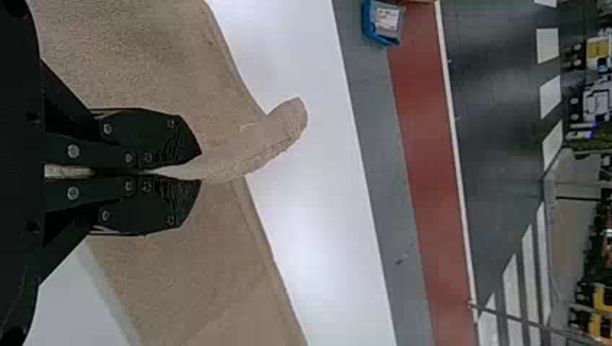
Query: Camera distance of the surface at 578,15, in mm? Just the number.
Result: 7895
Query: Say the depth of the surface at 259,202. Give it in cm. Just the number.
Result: 39.2
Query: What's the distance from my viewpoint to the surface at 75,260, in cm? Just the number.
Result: 26.1
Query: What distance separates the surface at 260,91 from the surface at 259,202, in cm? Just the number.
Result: 14.0
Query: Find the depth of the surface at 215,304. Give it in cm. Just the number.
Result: 34.5
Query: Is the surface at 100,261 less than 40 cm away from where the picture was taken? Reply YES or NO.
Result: YES.
